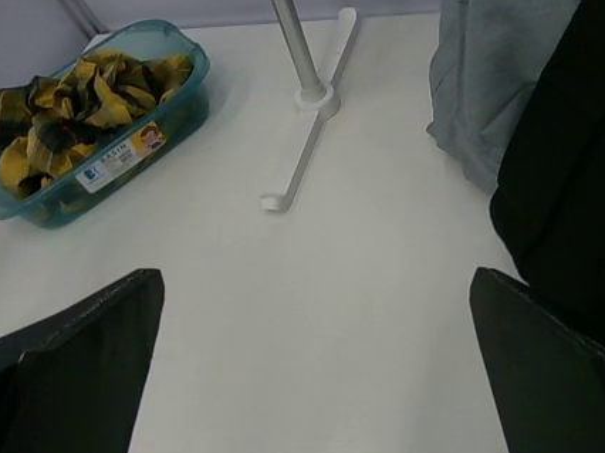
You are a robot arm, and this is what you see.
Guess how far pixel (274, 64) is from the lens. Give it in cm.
84 centimetres, roughly.
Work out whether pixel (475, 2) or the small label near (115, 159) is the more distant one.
I think the small label near (115, 159).
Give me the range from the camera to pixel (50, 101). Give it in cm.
Roughly 76 centimetres from the viewpoint.
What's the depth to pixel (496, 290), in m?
I'd say 0.13 metres.
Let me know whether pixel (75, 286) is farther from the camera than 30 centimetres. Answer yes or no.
yes
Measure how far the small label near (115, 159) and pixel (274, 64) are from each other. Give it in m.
Around 0.28 metres.
